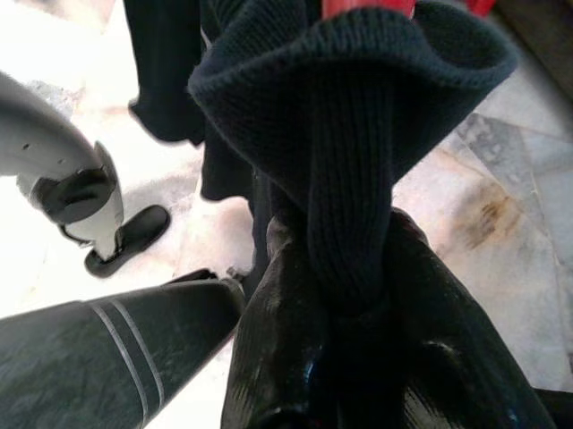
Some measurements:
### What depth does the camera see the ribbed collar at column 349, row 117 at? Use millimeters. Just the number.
54

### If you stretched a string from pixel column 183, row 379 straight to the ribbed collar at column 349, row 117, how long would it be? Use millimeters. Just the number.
214

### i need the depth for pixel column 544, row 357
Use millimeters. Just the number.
697

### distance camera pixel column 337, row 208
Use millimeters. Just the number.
57

